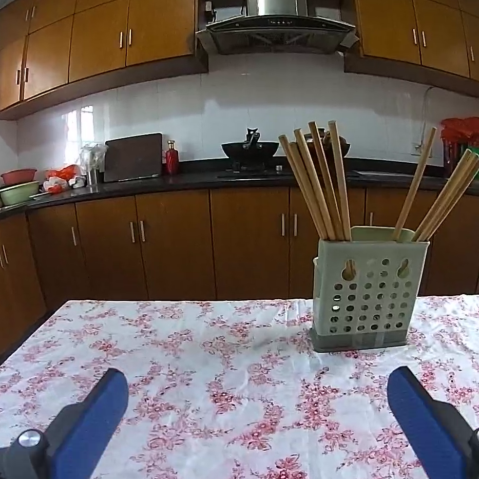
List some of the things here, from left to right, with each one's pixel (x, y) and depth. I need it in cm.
1. brown wooden cabinet: [54, 232], 145.2 cm
2. brown wooden cabinet: [108, 229], 144.6 cm
3. brown wooden cabinet: [175, 230], 145.1 cm
4. wooden chopstick: [292, 155], 26.0 cm
5. wooden chopstick: [311, 172], 26.6 cm

